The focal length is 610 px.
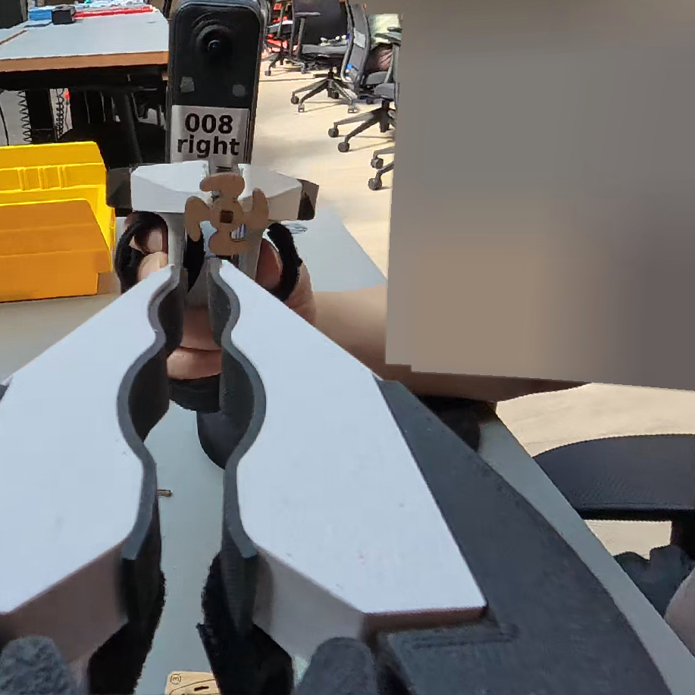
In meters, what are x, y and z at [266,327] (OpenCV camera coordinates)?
(-0.016, -0.004, 0.108)

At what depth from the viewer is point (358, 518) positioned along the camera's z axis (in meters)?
0.077

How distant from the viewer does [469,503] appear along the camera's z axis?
83mm

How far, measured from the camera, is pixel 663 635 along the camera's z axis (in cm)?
33.5

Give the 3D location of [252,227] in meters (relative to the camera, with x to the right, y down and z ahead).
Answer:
(-0.027, -0.032, 0.158)

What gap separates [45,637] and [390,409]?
55mm

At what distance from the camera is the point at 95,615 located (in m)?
0.067

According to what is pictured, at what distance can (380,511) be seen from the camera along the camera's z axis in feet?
0.259

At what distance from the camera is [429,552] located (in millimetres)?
75

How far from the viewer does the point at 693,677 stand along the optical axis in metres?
0.320

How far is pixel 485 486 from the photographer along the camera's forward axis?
85 mm

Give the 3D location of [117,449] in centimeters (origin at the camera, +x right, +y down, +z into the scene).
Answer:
(-3.2, 1.4, 7.9)

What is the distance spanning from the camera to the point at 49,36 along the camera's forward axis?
2052 mm
